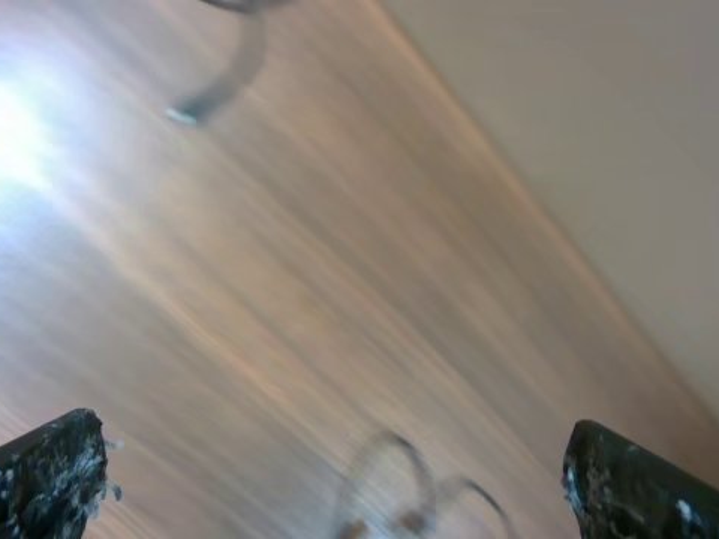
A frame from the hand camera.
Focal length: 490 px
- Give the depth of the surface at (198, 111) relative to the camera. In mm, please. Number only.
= 420
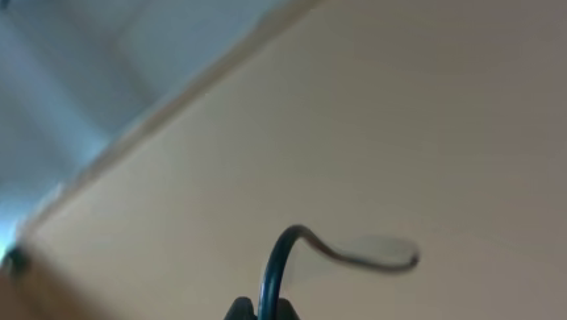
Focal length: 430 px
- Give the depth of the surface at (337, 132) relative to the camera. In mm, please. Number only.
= 631
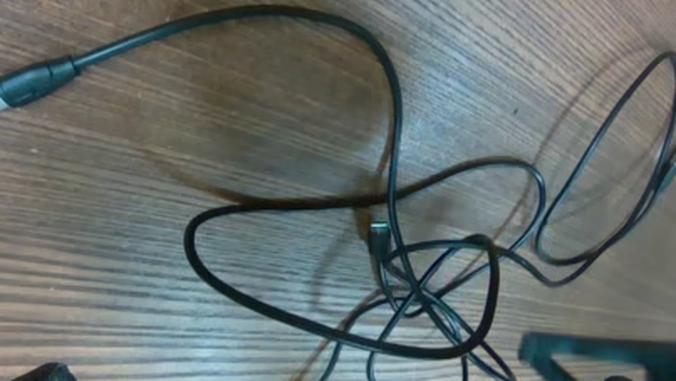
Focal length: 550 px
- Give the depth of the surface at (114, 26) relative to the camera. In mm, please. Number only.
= 160
